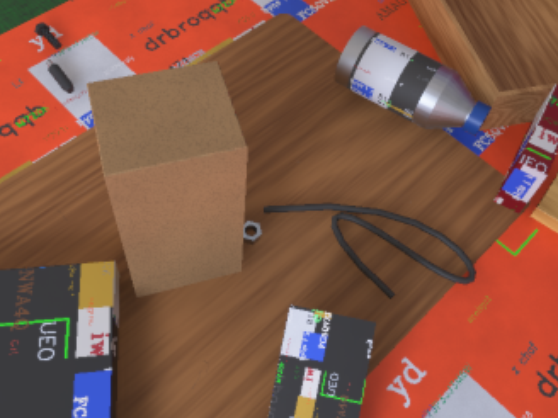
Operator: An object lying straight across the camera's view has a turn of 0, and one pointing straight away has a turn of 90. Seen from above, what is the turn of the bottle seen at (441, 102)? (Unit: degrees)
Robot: About 33 deg.
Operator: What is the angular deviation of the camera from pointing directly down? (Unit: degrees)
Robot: About 31 deg.
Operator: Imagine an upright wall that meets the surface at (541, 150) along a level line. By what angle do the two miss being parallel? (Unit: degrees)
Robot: About 90 deg.
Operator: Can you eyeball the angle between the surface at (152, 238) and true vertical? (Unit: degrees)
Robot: About 0 deg.
